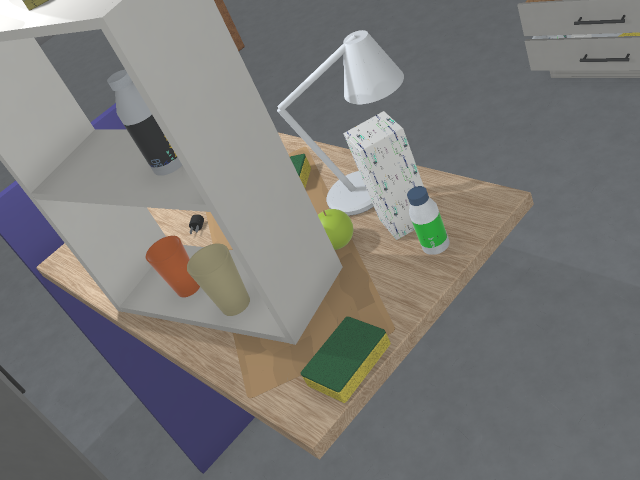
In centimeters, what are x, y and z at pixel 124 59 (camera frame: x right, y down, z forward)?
(-21.6, -20.0, 84.2)

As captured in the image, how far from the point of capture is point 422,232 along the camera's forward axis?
45.29 inches

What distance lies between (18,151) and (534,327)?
1389mm

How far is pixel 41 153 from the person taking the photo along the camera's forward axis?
1.20 meters

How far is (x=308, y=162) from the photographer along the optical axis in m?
1.47

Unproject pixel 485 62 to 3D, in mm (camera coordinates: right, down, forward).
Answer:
(671, -720, 3086)

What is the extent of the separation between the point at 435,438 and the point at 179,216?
859mm

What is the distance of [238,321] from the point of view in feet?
3.96

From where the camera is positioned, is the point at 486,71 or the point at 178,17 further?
the point at 486,71

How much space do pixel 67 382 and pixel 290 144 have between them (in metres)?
1.43

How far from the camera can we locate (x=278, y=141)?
1.07m

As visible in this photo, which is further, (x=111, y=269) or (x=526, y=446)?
(x=526, y=446)

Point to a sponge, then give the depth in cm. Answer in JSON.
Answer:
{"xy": [345, 358], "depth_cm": 104.3}

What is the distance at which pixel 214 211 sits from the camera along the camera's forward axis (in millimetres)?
980

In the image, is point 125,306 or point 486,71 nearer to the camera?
point 125,306

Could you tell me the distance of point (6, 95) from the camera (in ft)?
3.75

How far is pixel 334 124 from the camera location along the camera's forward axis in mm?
3159

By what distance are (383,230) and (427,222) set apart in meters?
0.14
